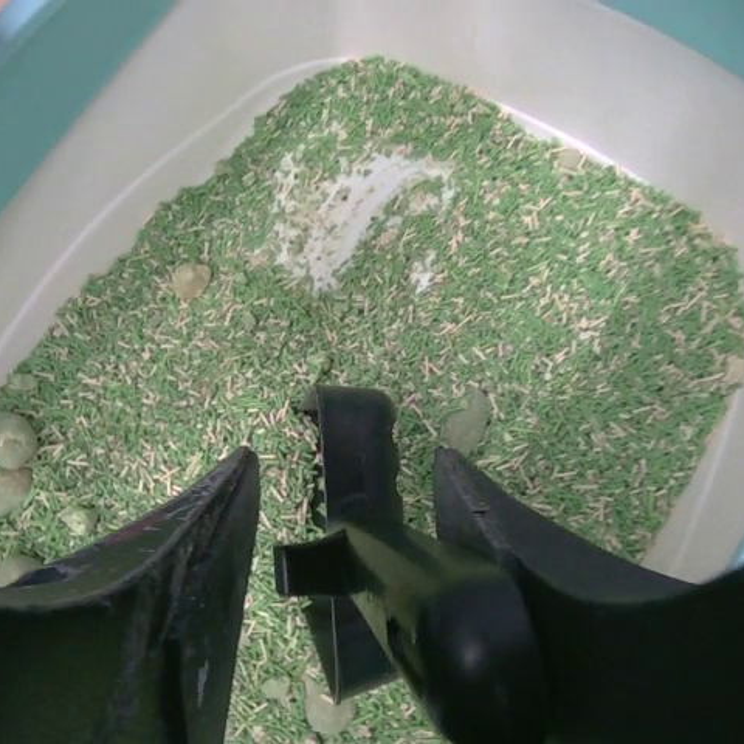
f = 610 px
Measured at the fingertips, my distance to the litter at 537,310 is 6.9 inches.
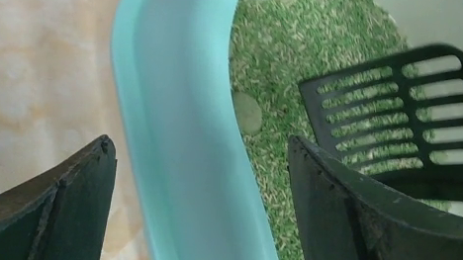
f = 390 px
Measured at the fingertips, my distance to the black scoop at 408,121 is 6.4 inches.
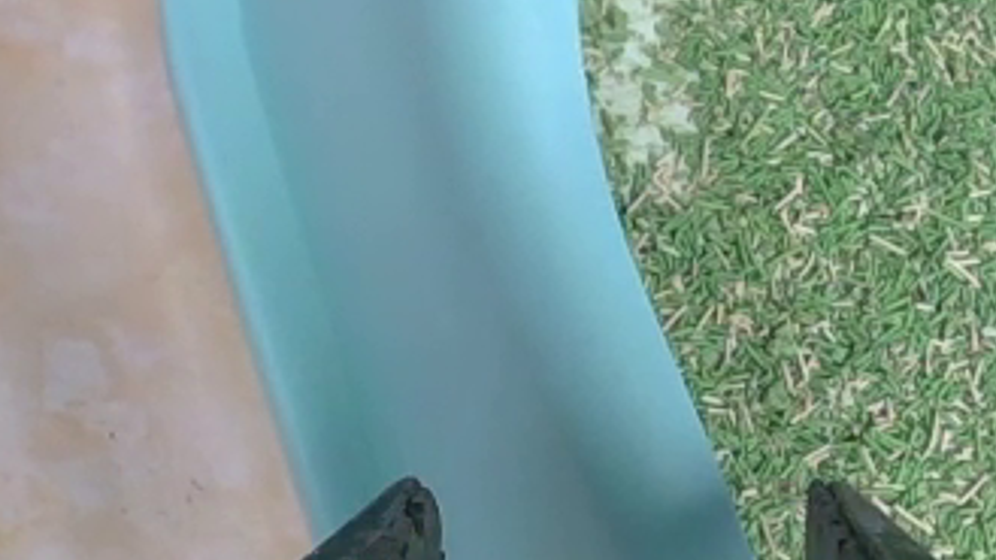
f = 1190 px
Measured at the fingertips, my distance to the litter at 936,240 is 8.2 inches.
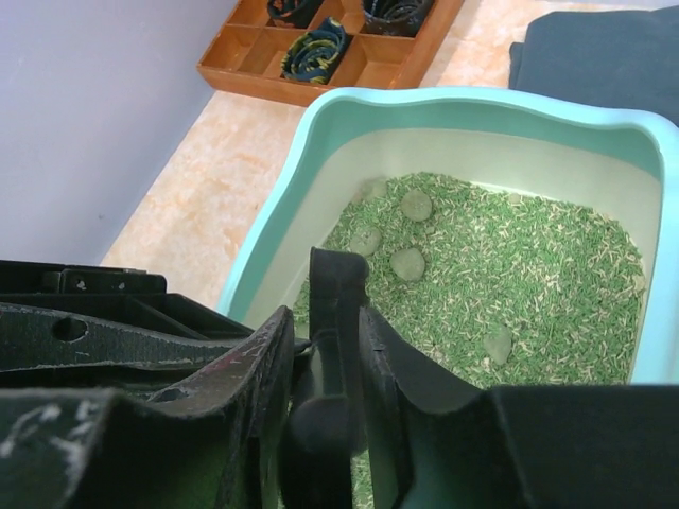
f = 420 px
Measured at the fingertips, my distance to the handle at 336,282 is 1.2 inches.
